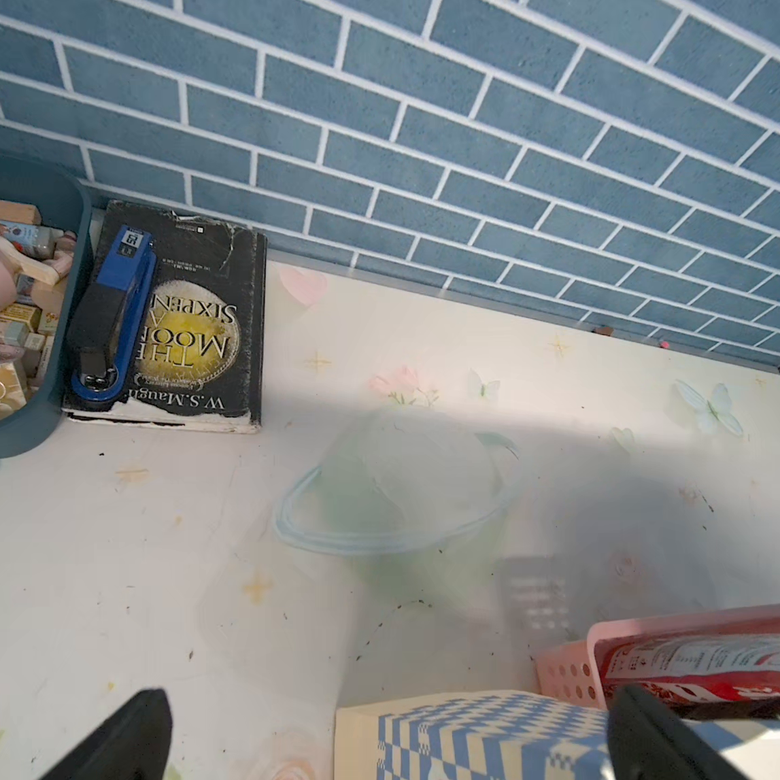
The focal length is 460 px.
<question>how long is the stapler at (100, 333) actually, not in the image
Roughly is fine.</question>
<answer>I'd say 15 cm.</answer>
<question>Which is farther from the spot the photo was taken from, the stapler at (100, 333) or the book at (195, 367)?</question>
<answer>Looks like the book.</answer>
